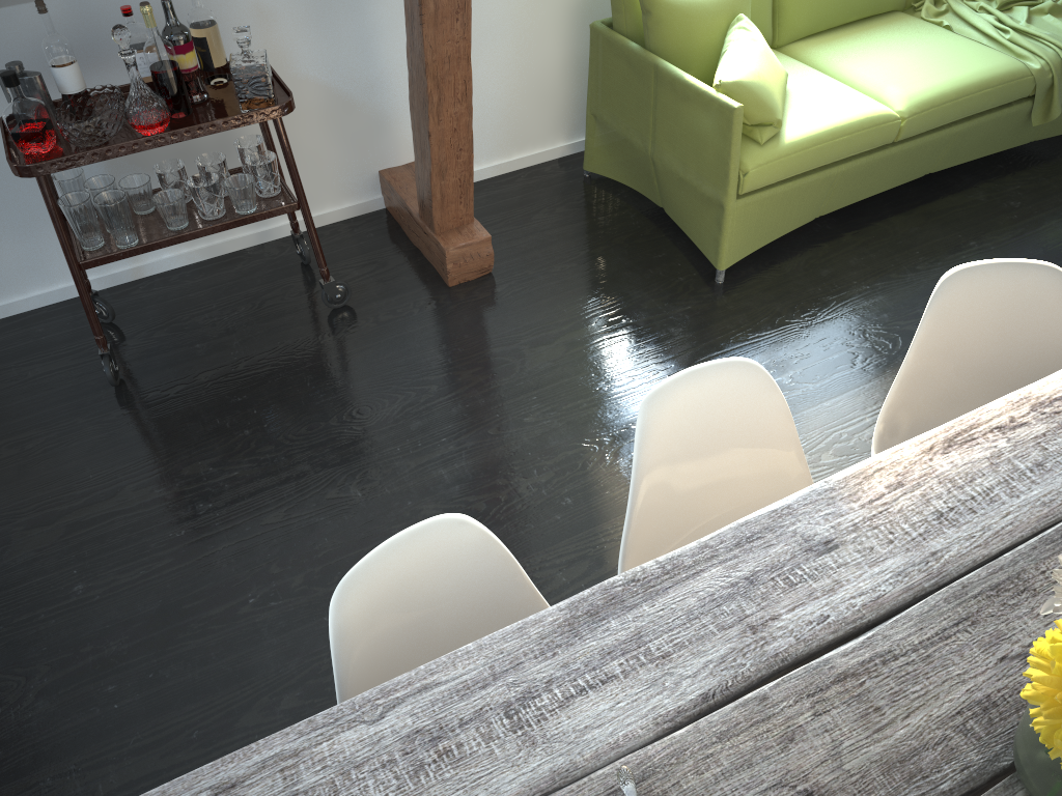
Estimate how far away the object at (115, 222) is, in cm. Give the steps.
Edge pixels: (105, 190), (128, 248)
True size ~ 17.9 cm
Apparent size = sqrt((128 - 105)**2 + (248 - 190)**2) = 62 px
Focal length ~ 920 px
Distance from the camera = focal length * true size / apparent size = 920 * 17.9 / 62 = 265.6 cm
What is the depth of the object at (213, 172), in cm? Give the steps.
Edge pixels: (221, 152), (221, 188)
True size ~ 10.8 cm
Apparent size = 188 - 152 = 36 px
Distance from the camera = focal length * true size / apparent size = 920 * 10.8 / 36 = 276.0 cm
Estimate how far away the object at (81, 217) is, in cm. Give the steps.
Edge pixels: (71, 192), (93, 250)
True size ~ 17.7 cm
Apparent size = sqrt((93 - 71)**2 + (250 - 192)**2) = 62 px
Distance from the camera = focal length * true size / apparent size = 920 * 17.7 / 62 = 262.6 cm
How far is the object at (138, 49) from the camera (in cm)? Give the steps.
Edge pixels: (129, 5), (149, 84)
True size ~ 23.1 cm
Apparent size = sqrt((149 - 129)**2 + (84 - 5)**2) = 81 px
Distance from the camera = focal length * true size / apparent size = 920 * 23.1 / 81 = 262.4 cm
